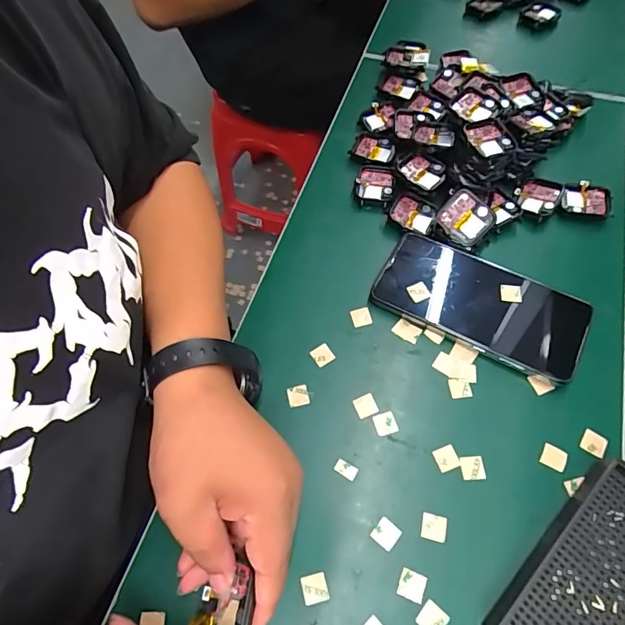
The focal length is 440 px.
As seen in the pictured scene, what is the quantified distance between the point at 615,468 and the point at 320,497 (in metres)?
0.195

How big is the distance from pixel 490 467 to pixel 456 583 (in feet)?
0.254

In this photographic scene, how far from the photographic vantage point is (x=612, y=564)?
265 millimetres

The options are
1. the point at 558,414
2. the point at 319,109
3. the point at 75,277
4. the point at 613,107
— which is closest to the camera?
the point at 75,277

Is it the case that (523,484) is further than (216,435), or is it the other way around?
(523,484)

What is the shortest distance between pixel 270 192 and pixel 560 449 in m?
1.201

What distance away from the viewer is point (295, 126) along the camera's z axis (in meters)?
0.881

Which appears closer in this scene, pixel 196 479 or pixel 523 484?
pixel 196 479

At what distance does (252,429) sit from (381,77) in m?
0.424

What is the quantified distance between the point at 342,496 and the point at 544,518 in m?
0.133

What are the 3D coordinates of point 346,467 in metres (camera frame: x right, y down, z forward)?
(0.024, 0.110, 0.310)

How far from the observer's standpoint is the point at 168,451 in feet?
0.799

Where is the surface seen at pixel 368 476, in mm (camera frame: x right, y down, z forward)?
(39, 116, 308)

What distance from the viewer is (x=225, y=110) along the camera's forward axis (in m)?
0.925

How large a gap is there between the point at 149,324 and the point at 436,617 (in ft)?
0.855

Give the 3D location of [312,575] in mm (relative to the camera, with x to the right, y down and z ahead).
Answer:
(0, 169, 281)

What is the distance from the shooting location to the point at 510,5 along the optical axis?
550mm

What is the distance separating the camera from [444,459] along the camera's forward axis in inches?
12.20

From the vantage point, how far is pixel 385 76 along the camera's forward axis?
49.2 centimetres

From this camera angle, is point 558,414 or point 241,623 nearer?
point 241,623

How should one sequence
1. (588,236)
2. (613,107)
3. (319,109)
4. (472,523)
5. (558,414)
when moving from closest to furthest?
(472,523), (558,414), (588,236), (613,107), (319,109)

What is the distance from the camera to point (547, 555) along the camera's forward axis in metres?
0.270

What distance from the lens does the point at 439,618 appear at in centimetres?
26.7
